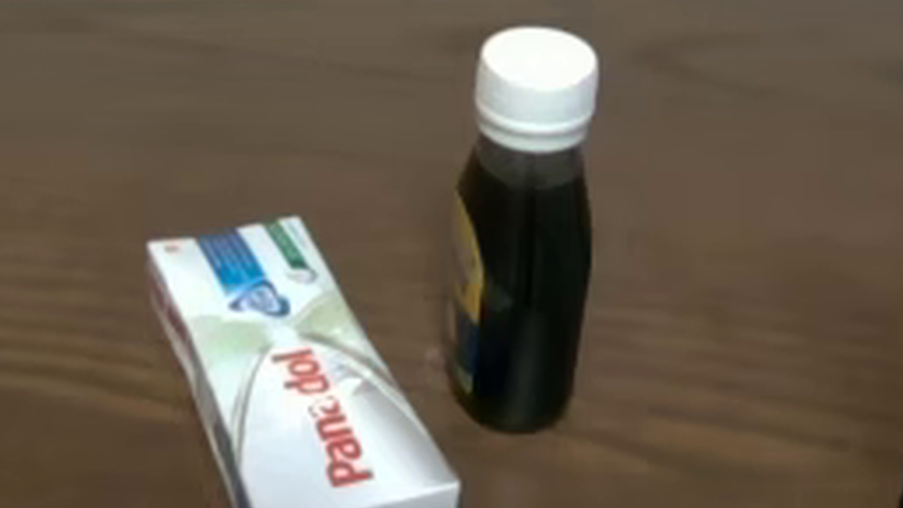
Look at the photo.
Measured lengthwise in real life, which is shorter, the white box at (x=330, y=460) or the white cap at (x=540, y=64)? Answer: The white cap.
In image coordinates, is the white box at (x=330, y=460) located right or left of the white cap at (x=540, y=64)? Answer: Left.
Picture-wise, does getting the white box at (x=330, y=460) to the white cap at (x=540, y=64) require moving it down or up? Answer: Up.
